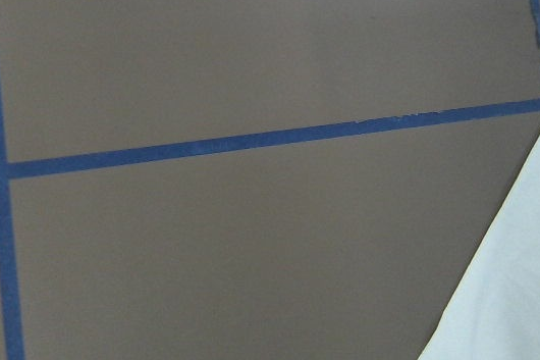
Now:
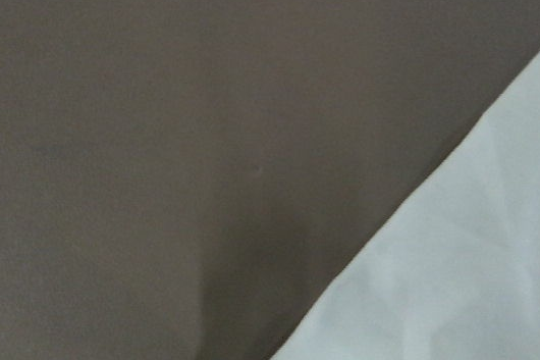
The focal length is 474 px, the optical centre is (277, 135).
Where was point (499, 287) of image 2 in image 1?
out of view
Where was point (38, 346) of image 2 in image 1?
out of view
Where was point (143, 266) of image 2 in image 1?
out of view
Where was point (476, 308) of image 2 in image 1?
out of view
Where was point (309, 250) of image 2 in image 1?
out of view
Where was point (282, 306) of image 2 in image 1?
out of view
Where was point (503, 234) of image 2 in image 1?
out of view
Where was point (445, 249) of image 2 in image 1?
out of view
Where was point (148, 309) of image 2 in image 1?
out of view
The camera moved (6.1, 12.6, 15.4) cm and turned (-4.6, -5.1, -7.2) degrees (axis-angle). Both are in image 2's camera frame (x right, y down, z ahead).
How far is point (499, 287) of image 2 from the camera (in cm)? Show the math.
In image 1: out of view, so can't triangulate
Depth ≈ 15.8 cm
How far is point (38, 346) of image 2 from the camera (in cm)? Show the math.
In image 1: out of view, so can't triangulate
Depth ≈ 14.4 cm
